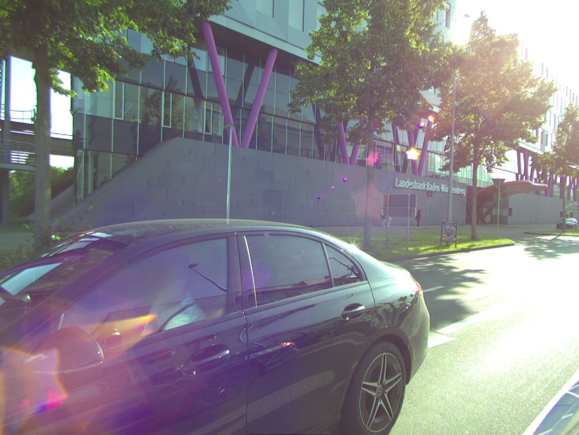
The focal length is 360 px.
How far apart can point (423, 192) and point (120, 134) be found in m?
28.6

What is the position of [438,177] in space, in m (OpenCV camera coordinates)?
(16.12, -4.17, 38.81)

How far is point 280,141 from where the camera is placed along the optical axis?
88.3ft

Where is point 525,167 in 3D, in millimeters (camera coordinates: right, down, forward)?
(38521, -7851, 58689)

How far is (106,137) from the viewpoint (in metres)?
19.7

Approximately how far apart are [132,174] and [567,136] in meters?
36.8

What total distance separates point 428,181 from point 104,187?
30.5 m

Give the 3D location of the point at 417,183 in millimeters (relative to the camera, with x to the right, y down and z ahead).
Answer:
(12692, -3252, 35787)

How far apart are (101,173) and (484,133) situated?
2735cm

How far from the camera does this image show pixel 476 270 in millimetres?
9843

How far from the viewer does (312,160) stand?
26.6 m

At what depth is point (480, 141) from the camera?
20.2m

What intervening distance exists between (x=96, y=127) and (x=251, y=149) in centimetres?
882

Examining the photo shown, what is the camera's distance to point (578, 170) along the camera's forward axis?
32.7 meters

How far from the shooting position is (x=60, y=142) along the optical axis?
3437cm

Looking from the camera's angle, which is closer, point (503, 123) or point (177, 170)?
point (503, 123)

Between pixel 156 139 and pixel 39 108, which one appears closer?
pixel 39 108

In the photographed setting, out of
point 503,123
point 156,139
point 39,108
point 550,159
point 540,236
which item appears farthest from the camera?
point 550,159

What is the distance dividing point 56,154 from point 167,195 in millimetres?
24656

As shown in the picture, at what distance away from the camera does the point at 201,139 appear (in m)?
23.1

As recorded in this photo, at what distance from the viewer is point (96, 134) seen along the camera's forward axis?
19379 mm

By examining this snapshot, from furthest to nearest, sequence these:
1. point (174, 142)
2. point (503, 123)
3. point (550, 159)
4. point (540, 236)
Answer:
1. point (550, 159)
2. point (540, 236)
3. point (174, 142)
4. point (503, 123)

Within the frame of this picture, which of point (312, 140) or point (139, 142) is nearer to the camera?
point (139, 142)
